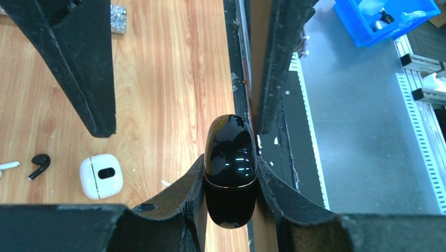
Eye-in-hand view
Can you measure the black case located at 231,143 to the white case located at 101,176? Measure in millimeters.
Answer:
Approx. 252 mm
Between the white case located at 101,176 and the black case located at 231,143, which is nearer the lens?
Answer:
The black case
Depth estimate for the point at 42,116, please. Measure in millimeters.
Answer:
Approx. 317 mm
